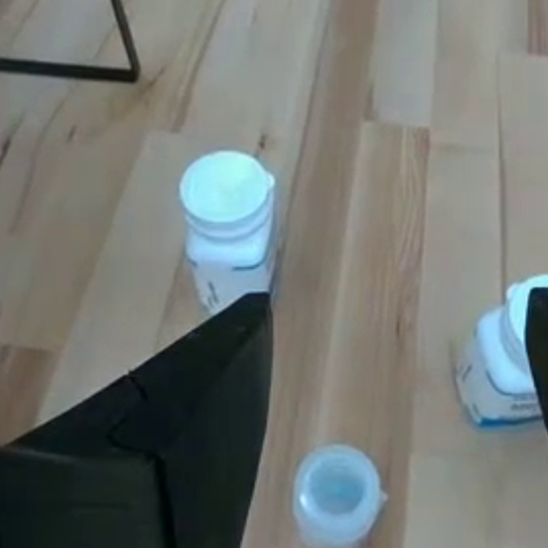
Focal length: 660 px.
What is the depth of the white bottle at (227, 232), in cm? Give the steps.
Physical size ≈ 3.6 cm
Edges: (188, 232), (271, 232)
Size in pixels = 271 - 188 = 83 px
Distance from the camera = focal length × physical size / size in pixels = 660 × 3.6 / 83 = 28.6 cm
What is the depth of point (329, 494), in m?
0.24
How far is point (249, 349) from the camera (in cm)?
8.6
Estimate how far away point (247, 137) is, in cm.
41.1
